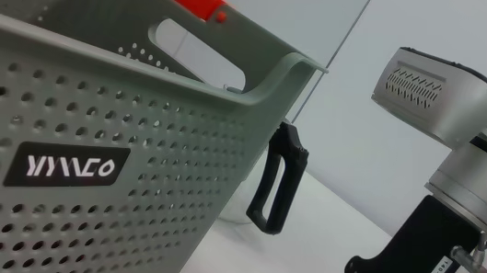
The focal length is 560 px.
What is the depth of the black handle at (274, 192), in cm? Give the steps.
Physical span: about 10.6 cm
Opposite edges: (262, 230), (296, 128)
Span in pixels = sqrt((296 - 262)^2 + (230 - 128)^2) = 108 px
Distance from the camera = focal length * physical span / span in pixels = 560 * 10.6 / 108 = 55.0 cm
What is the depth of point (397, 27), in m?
0.933
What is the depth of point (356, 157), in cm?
96.0
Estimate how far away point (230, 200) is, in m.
0.615
